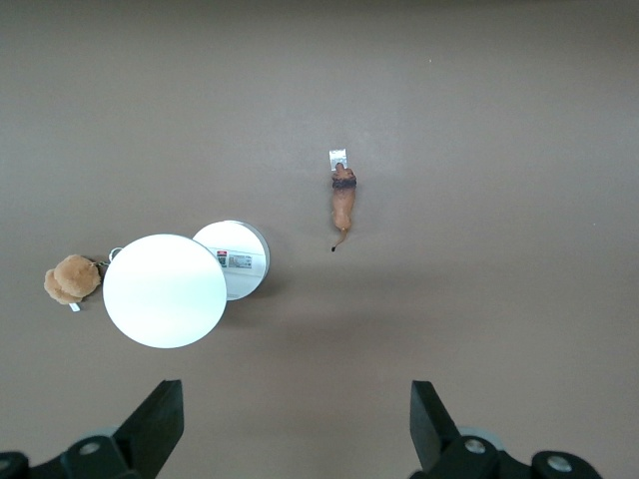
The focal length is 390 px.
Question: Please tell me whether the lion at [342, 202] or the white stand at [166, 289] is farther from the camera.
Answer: The lion.

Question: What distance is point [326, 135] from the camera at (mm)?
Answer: Roughly 574 millimeters.

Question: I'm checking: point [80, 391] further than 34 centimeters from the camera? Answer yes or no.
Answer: Yes.

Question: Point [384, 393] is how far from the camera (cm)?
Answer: Roughly 62 centimeters.

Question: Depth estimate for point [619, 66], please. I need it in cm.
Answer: Roughly 56 centimeters.

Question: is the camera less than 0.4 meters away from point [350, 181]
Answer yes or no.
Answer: No.

